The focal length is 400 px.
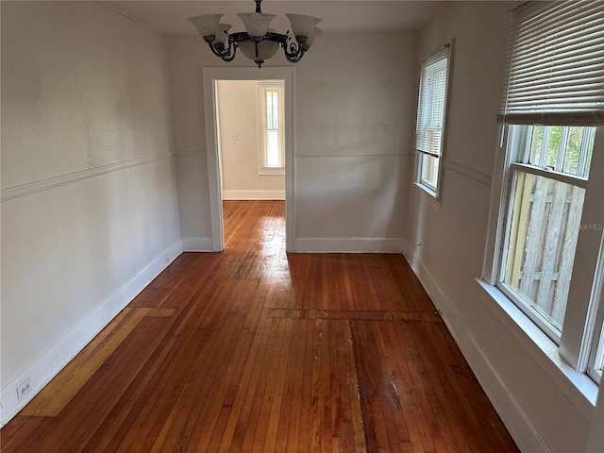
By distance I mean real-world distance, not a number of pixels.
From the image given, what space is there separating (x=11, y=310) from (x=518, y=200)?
2729 millimetres

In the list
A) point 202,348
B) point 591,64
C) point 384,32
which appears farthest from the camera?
point 384,32

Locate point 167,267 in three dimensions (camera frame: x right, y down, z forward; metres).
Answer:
(-1.44, 0.44, 4.32)

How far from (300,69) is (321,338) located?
9.32 ft

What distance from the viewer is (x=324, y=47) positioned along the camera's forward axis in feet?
13.9

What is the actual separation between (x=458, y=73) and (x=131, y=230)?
9.63ft

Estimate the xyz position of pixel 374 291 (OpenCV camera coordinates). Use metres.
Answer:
(0.66, 0.60, 3.72)

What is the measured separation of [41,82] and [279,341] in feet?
7.22

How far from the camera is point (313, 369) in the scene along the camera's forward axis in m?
2.54

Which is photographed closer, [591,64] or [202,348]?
[591,64]

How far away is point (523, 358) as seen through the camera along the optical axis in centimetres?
193

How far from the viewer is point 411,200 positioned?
4.44 metres

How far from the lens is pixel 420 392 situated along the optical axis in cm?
232

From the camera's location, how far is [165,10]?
325 cm

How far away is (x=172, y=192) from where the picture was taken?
177 inches

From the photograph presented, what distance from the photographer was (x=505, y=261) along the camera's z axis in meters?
2.26

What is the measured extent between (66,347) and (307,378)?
5.10 feet

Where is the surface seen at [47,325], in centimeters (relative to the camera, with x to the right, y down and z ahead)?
(-152, 59, 242)

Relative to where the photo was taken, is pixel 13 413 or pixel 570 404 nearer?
pixel 570 404

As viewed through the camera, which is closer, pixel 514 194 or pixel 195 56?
pixel 514 194

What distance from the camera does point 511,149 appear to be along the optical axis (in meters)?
2.12

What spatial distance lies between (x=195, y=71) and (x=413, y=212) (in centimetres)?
278

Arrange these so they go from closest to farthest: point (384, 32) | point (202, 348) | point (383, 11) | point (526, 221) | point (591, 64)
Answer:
1. point (591, 64)
2. point (526, 221)
3. point (202, 348)
4. point (383, 11)
5. point (384, 32)
